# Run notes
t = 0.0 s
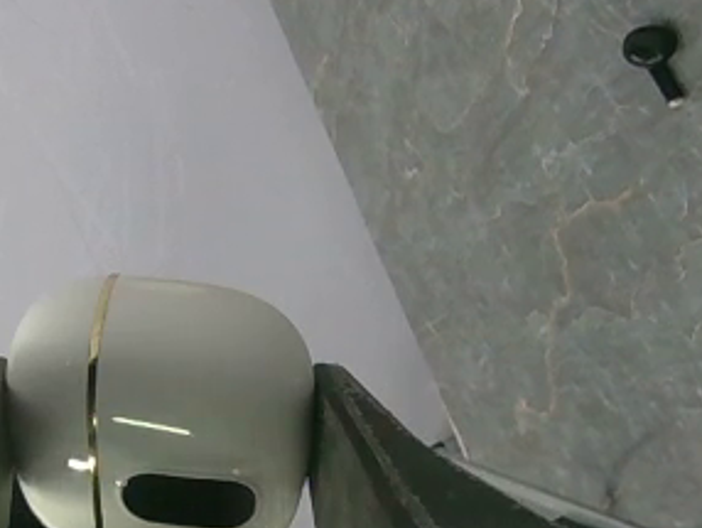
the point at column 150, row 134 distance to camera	80 centimeters
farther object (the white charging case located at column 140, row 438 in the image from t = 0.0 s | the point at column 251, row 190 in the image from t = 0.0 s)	The point at column 251, row 190 in the image from t = 0.0 s
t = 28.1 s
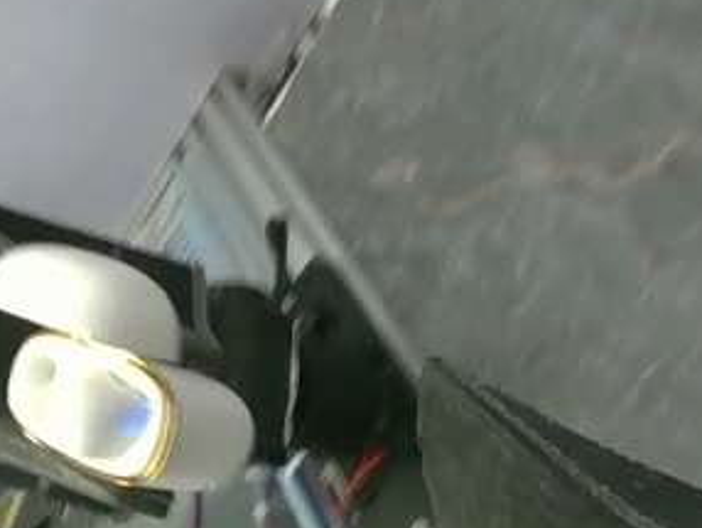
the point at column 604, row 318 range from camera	47 centimeters
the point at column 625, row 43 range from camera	49 centimeters
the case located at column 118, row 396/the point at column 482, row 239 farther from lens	The point at column 482, row 239
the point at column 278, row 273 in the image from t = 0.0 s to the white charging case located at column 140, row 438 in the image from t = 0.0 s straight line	70 centimeters
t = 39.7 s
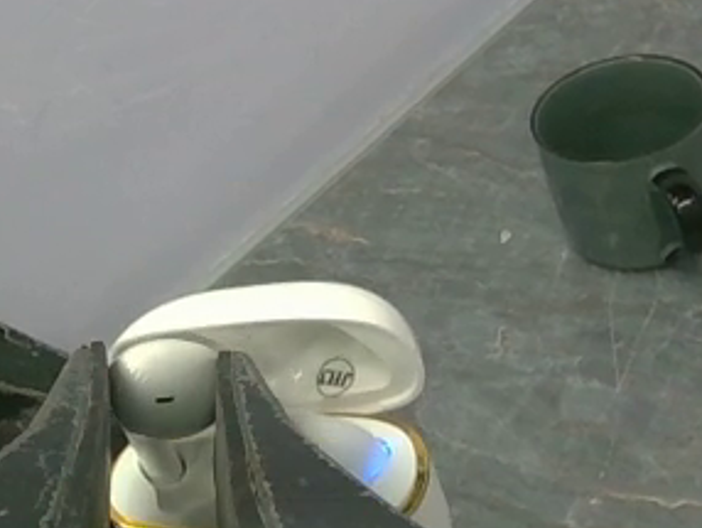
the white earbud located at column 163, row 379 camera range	15 centimeters
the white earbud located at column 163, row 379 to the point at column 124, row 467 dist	2 centimeters
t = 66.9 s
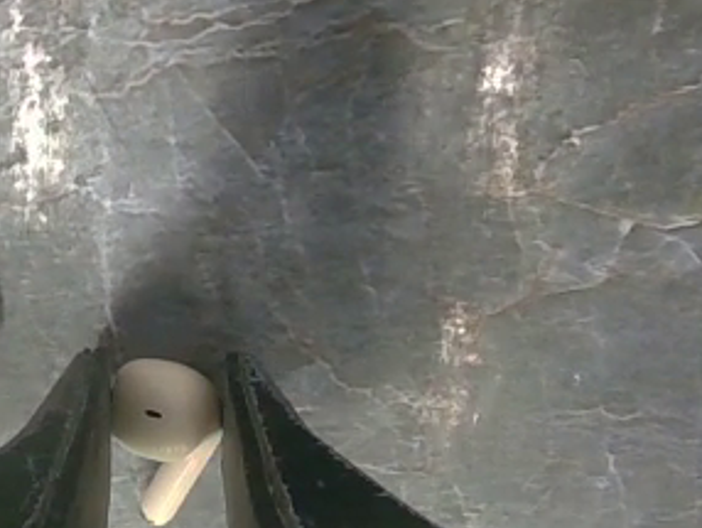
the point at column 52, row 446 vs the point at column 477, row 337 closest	The point at column 52, row 446
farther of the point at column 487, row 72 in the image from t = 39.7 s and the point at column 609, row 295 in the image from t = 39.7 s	The point at column 487, row 72 in the image from t = 39.7 s
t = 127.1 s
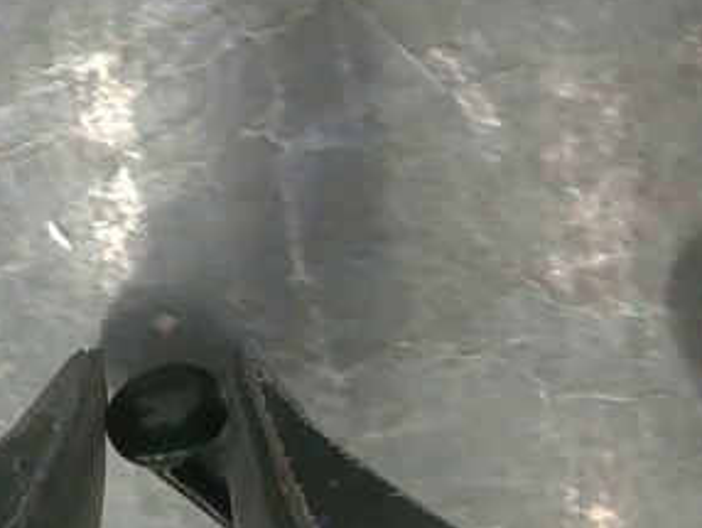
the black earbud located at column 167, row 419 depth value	15 centimeters
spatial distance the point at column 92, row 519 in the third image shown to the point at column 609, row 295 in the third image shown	50 centimeters
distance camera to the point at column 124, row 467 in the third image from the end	16 centimeters
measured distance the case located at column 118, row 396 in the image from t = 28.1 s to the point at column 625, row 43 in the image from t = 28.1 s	38 centimeters
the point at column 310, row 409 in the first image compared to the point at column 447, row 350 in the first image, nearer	The point at column 310, row 409 in the first image
